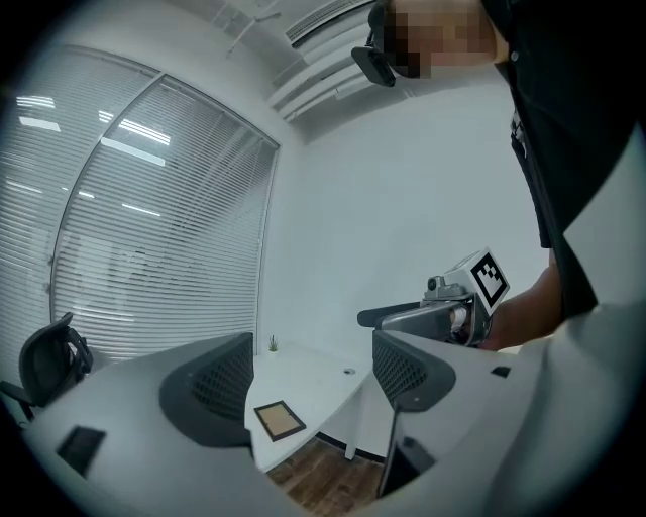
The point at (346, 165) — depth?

107.2 cm.

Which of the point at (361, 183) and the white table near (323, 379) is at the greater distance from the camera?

The point at (361, 183).

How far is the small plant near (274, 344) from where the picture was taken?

83.4 cm.

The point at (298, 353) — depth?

90.7 cm.

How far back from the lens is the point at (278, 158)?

110.7 cm.

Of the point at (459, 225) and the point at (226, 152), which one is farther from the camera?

The point at (226, 152).

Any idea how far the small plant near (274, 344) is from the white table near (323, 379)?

37.1 cm.

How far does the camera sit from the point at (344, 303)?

88.4 cm.

